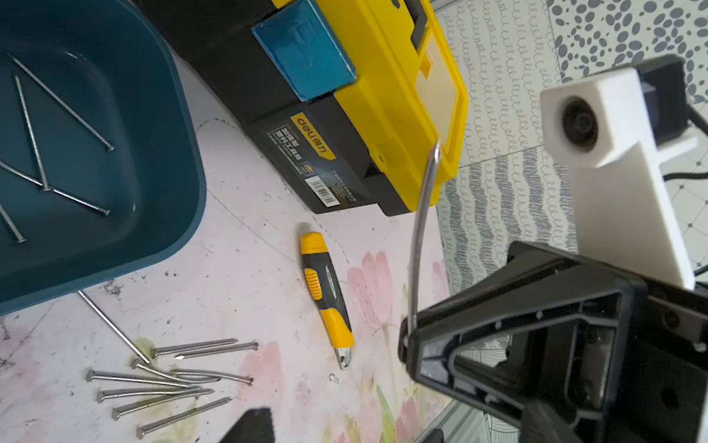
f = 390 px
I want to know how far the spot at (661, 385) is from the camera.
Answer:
Roughly 0.132 metres.
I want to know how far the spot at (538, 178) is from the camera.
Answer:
Roughly 0.717 metres.
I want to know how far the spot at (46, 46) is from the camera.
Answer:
Roughly 0.282 metres.
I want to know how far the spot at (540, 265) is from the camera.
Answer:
Roughly 0.161 metres.
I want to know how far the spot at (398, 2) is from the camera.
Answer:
Roughly 0.332 metres.
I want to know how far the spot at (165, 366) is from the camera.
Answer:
Roughly 0.320 metres.
